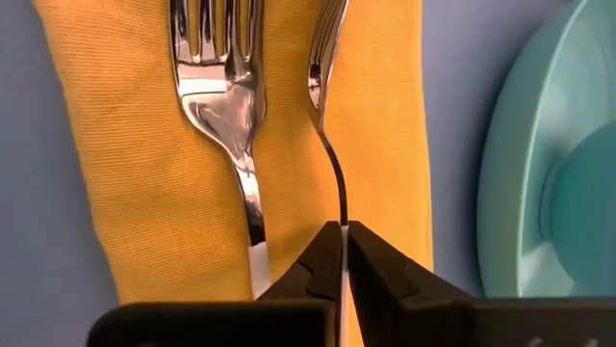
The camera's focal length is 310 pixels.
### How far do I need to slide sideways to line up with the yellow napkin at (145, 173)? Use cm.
5.3 cm to the left

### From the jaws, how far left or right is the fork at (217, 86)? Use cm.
3.7 cm to the left

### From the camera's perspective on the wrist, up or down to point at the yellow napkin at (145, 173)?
Up

